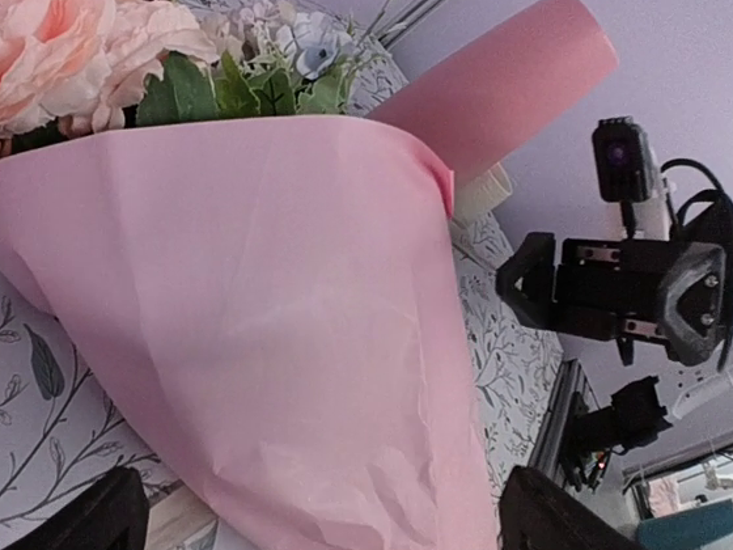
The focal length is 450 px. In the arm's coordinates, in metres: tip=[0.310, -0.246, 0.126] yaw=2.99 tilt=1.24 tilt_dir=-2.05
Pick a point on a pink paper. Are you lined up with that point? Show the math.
Pink paper: pixel (245, 275)
Going straight down, the gripper lands at: (138, 515)
Offset right in the picture: about -0.009 m (measured parallel to the ground, though from here the point appears right of the landing spot)
Offset up in the picture: about 0.074 m
Picture right, in the arm's axes = (cos(yaw), sin(yaw)) = (cos(2.99), sin(2.99)) = (-0.989, 0.151)
Picture up, in the arm's axes = (-sin(yaw), cos(yaw)) = (-0.151, -0.989)
Move = offset right * picture right + offset up * picture up = -0.009 * (-0.989, 0.151) + 0.074 * (-0.151, -0.989) = (-0.002, -0.075) m
New position = tip + move = (0.310, -0.246) + (-0.002, -0.075) = (0.308, -0.321) m
Distance to move = sqrt((-0.002)^2 + (-0.075)^2) = 0.075 m
Lined up (within 0.02 m)? 0.075 >= 0.02, so no
